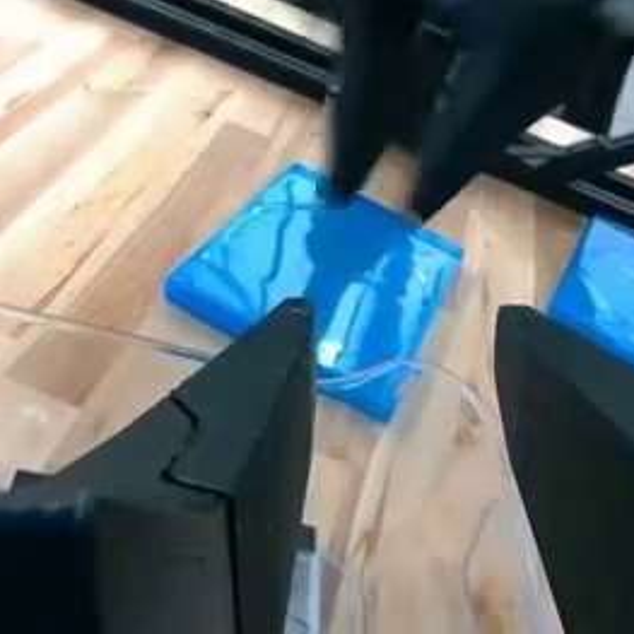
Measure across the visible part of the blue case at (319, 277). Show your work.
Actual size: about 13.8 cm
Endpoints: (222, 229), (427, 331)
Size in the image = sqrt((427 - 222)^2 + (331 - 229)^2) = 229 px
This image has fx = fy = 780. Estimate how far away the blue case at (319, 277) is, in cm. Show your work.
Depth = focal length * actual size / size in the image = 780 * 13.8 / 229 = 47.0 cm
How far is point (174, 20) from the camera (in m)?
0.677
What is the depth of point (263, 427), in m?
0.069
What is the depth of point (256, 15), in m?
0.724
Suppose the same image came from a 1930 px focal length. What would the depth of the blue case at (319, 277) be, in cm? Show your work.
Depth = focal length * actual size / size in the image = 1930 * 13.8 / 229 = 116.3 cm
